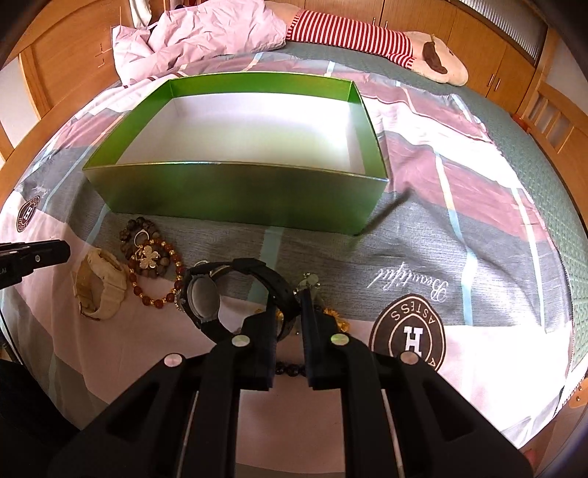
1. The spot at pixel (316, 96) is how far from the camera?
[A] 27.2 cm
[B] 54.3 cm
A
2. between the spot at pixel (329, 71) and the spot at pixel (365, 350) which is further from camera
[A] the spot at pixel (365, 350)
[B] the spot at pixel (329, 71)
B
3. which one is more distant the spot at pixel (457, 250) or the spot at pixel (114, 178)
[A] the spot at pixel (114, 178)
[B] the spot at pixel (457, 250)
B
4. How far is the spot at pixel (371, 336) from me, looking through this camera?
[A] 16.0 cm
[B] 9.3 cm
A
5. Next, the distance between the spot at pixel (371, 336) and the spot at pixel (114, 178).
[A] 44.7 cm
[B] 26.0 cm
B
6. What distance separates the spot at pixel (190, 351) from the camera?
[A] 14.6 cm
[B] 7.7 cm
A
